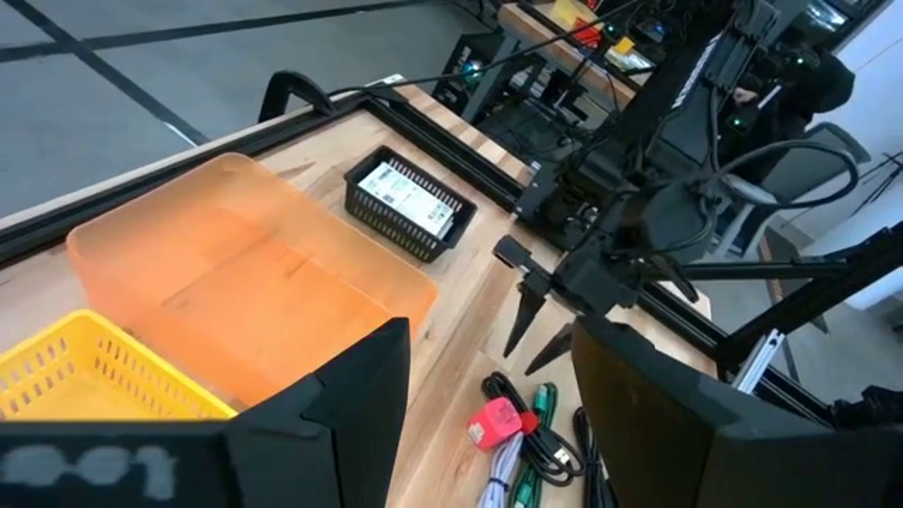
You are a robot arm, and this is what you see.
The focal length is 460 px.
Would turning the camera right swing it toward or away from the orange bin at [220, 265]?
away from

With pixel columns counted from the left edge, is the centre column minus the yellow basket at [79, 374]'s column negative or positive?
positive

